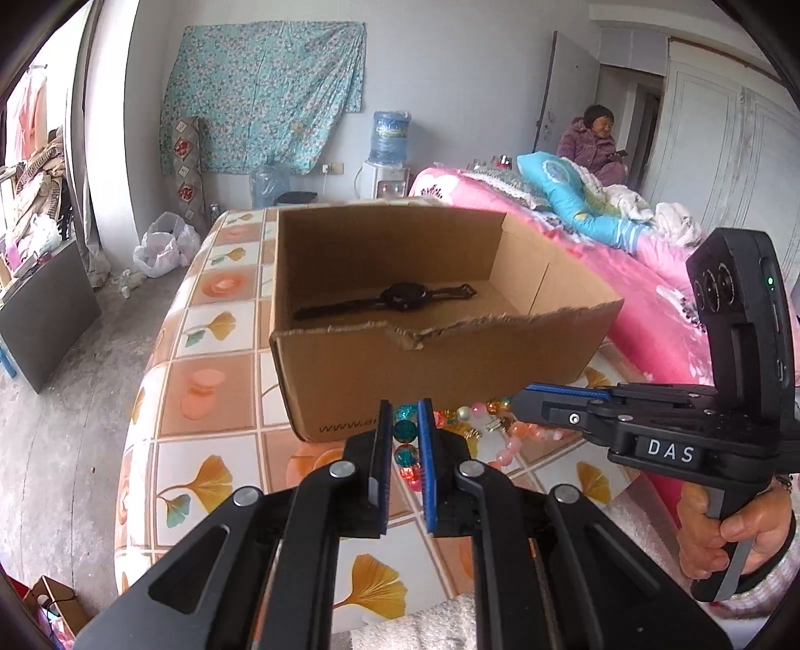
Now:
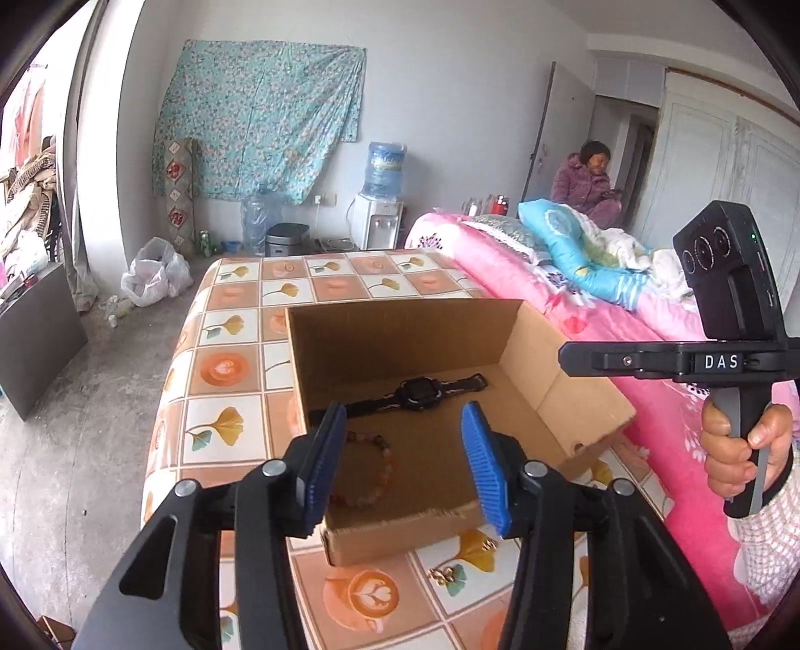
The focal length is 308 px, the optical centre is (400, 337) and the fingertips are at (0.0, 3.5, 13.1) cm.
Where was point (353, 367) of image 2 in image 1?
[341, 271]
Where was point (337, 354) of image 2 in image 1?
[325, 256]
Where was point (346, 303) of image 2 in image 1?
[332, 208]
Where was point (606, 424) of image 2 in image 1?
[591, 300]
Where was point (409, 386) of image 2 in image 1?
[395, 288]
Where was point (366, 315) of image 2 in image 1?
[352, 219]
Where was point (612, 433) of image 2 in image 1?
[598, 314]
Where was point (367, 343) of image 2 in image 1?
[353, 246]
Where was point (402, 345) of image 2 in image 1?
[390, 251]
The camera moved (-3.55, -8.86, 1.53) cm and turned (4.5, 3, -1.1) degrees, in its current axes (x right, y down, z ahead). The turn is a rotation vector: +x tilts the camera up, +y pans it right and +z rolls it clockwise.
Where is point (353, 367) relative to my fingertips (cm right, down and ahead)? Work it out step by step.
Match in image 1: (341, 271)
Lens distortion: small
Corrected for the turn = (341, 271) rotated by (-4.5, -3, 1.1) degrees = (326, 294)
Shift in y = 294 − 367 = -73 px
Pixels from centre = 294 − 337 = -43 px
Depth = (focal length × move down − pixels from centre × move ahead) / shift = (308 × (-8.86) − (-43) × 1.53) / (-73) = (-2728.88 − (-65.79)) / (-73) = -2663.09 / (-73) = 36.5 cm
Right of the camera = (x − centre x) × depth / focal length = (353 − 400) × 36.5 / 308 = -5.6 cm
Down from the camera = (y − centre y) × depth / focal length = (367 − 337) × 36.5 / 308 = 3.6 cm
Offset = (right, down, depth) − fingertips = (-5.6, 3.6, 36.5) − (0.0, 3.5, 13.1) = (-5.6, 0.1, 23.4) cm
Would closing now pinch that exact spot? no
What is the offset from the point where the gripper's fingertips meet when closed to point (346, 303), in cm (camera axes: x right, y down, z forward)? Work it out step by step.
Match in image 1: (332, 208)
Lens distortion: too large to triangulate
Depth ≈ 30.9 cm
Right of the camera = (x − centre x) × depth / focal length = (346 − 400) × 30.9 / 308 = -5.4 cm
Down from the camera = (y − centre y) × depth / focal length = (303 − 337) × 30.9 / 308 = -3.4 cm
Offset = (right, down, depth) − fingertips = (-5.4, -3.4, 30.9) − (0.0, 3.5, 13.1) = (-5.4, -6.9, 17.8) cm
Would closing now pinch that exact spot? no
